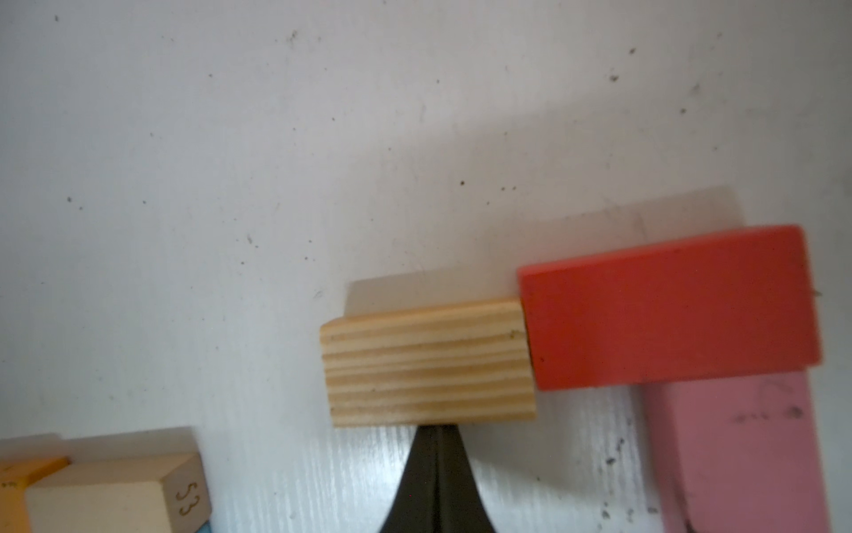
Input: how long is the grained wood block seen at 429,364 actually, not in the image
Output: ~6.3 centimetres
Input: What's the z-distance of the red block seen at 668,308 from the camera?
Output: ~7.8 centimetres
